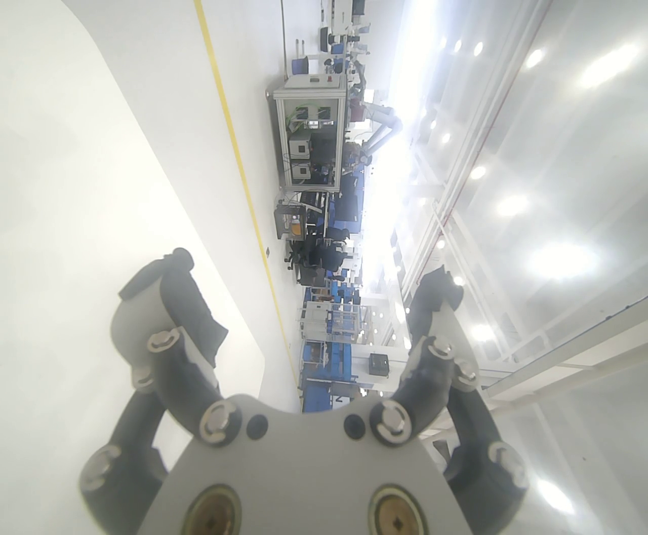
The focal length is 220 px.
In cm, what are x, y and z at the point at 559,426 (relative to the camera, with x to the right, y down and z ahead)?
(420.6, 273.4, 383.0)

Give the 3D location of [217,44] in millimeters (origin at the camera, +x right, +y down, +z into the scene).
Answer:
(-650, -1526, 1557)

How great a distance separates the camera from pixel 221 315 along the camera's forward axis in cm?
54.4

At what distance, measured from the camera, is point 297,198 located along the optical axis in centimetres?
361.0

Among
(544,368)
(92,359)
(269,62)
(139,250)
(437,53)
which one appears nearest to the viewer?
(92,359)

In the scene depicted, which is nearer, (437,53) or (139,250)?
(139,250)

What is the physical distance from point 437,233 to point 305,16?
18.435 feet

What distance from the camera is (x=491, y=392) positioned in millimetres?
4919

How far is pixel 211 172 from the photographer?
1599 mm

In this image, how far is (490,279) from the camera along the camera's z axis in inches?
201.27

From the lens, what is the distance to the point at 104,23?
84.0 cm

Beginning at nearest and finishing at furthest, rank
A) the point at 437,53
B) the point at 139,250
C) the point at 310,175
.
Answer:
the point at 139,250
the point at 310,175
the point at 437,53

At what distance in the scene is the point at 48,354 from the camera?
20.9 cm

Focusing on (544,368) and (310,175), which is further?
(544,368)

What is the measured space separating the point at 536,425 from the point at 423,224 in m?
4.958

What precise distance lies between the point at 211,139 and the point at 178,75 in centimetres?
37.2

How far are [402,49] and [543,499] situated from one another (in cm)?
891.1

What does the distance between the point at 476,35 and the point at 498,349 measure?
6780mm

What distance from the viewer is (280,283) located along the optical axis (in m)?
3.780

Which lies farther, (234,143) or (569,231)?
(569,231)

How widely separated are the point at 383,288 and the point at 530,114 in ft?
16.401

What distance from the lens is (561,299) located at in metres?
3.831

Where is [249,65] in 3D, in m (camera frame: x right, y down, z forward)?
(-0.572, -1.853, 2.087)
